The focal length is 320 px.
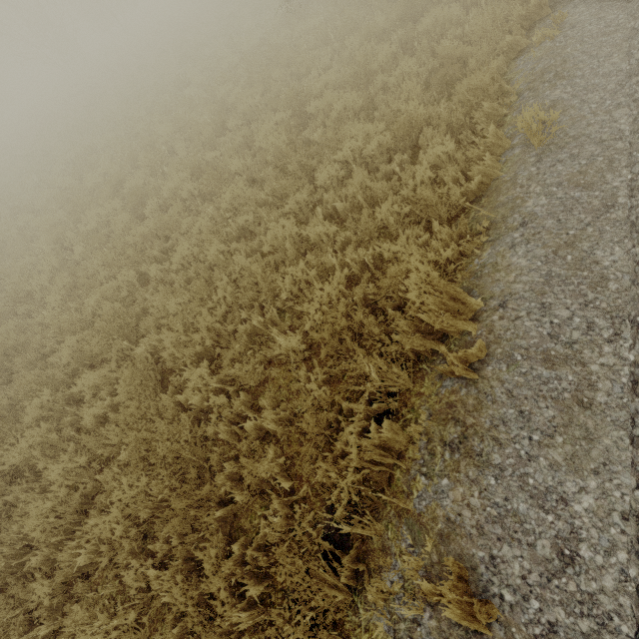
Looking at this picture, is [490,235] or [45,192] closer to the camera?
[490,235]

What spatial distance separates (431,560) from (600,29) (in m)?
6.87

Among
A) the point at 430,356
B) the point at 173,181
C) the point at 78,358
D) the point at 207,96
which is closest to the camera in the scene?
the point at 430,356

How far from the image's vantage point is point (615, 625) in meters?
1.74

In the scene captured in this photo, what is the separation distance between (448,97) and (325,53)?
16.2 feet

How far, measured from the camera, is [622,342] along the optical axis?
2402 millimetres

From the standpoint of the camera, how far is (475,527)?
86.5 inches

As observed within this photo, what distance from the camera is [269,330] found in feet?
15.0

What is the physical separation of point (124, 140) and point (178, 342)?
11144 mm

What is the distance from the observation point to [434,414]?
2867 mm

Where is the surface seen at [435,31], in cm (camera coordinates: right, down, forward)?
(248, -614, 681)

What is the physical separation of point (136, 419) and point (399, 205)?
4.41 meters

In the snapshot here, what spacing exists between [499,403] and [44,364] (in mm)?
7544

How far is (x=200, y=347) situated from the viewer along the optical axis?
433cm

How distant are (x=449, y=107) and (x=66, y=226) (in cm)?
1101

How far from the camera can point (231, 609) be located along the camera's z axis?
8.73 feet

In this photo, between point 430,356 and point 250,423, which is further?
point 250,423

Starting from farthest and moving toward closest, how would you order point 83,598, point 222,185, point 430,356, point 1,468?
point 222,185 → point 1,468 → point 83,598 → point 430,356

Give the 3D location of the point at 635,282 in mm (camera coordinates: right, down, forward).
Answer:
(2546, -302, 2574)

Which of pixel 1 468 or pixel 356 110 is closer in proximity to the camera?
pixel 1 468

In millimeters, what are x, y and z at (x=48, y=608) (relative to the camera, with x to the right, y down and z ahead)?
(-2956, 3152, 3484)

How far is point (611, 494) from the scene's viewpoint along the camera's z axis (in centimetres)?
200

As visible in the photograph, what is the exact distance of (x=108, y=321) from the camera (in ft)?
17.2
